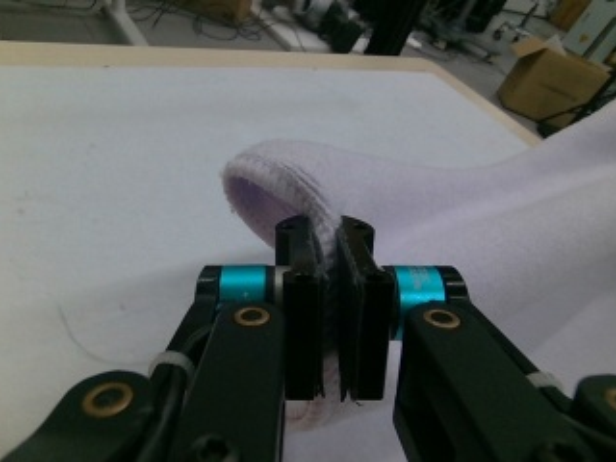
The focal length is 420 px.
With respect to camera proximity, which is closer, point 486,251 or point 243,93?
point 486,251

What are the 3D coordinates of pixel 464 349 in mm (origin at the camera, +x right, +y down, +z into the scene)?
(24, 18, 65)

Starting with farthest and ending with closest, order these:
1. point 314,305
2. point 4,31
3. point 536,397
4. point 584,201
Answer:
point 4,31, point 584,201, point 314,305, point 536,397

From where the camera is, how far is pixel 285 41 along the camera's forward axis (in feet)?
6.896

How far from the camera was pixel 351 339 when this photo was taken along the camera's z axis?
0.276 ft

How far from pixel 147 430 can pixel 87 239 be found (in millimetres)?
161

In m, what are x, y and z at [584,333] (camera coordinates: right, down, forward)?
(0.171, 0.064, 0.270)

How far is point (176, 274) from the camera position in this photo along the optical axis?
0.634 feet

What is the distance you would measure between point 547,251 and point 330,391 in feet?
0.517

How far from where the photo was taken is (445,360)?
0.063 meters

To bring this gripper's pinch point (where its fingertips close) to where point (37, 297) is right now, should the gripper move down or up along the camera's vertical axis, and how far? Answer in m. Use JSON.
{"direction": "down", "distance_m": 0.020}

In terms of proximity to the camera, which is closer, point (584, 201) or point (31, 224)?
point (31, 224)

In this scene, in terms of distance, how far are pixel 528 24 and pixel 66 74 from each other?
4560 millimetres

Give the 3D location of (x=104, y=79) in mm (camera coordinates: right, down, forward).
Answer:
(-143, -106, 283)

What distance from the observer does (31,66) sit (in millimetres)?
267

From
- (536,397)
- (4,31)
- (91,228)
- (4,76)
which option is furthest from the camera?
(4,31)

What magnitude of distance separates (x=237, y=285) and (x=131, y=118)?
0.223m

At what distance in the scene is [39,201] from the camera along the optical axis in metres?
0.194

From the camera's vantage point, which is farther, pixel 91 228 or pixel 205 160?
pixel 205 160

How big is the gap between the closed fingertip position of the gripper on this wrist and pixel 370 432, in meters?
0.100

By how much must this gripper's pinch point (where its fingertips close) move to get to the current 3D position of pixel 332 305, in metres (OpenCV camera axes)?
(0.003, 0.009, -0.022)

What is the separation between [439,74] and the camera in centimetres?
59.0

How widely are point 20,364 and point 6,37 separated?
5.624 feet

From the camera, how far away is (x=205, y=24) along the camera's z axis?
1985 mm

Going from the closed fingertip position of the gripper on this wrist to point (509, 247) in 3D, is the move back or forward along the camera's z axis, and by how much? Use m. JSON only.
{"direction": "forward", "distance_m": 0.079}

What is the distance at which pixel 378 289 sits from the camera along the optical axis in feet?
0.257

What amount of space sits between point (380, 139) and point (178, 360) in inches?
12.54
